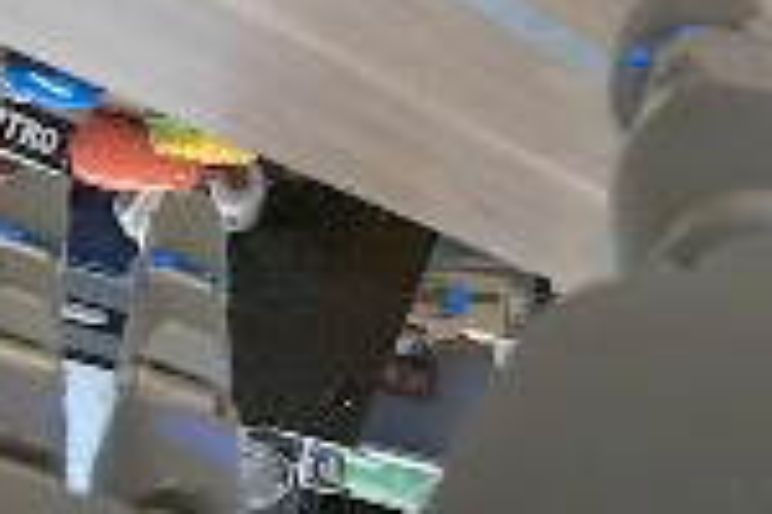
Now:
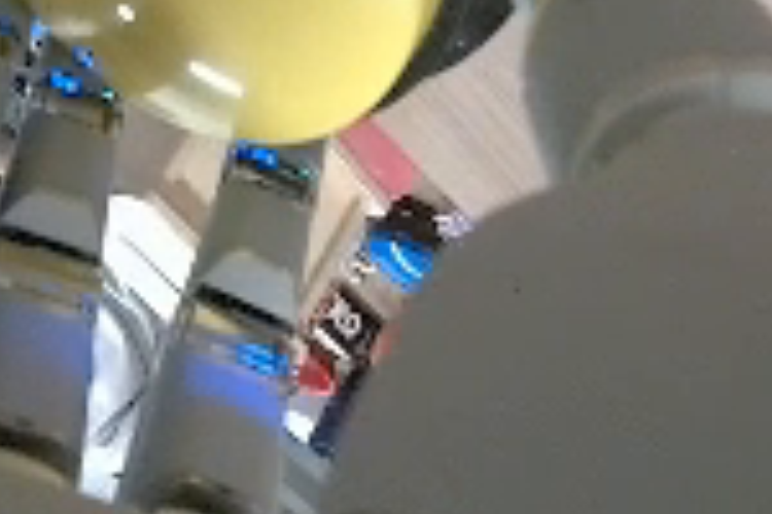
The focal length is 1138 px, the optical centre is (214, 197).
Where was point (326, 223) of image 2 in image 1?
out of view
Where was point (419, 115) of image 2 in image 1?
out of view
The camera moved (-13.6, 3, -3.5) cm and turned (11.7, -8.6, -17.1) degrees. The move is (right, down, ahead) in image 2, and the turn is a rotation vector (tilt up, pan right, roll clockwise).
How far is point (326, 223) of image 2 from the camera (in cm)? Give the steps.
Match in image 1: out of view, so can't triangulate
Depth ~ 69.3 cm
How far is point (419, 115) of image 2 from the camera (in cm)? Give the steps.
Match in image 1: out of view, so can't triangulate
Depth ~ 55.3 cm
